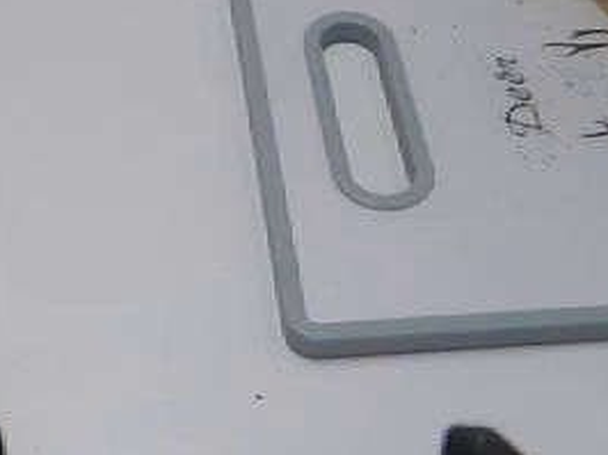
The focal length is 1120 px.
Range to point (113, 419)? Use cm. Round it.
Roughly 37 centimeters

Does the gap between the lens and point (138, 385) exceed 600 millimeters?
No

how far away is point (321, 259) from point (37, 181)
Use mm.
Roughly 116 millimeters

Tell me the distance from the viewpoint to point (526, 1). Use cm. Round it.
Roughly 52 centimeters

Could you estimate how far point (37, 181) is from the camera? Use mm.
Roughly 433 millimeters

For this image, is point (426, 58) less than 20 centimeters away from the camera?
No

